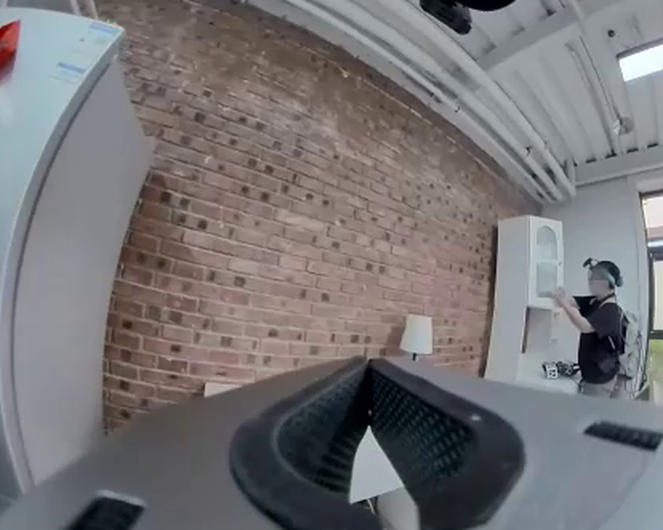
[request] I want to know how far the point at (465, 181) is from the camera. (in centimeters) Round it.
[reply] 157 cm
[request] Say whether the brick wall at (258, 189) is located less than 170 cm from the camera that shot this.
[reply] yep
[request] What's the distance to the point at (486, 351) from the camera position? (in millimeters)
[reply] 1629 mm
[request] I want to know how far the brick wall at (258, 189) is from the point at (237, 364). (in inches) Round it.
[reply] 28 in
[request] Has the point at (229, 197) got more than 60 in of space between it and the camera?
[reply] nope
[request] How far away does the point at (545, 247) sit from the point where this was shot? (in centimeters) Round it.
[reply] 147 cm
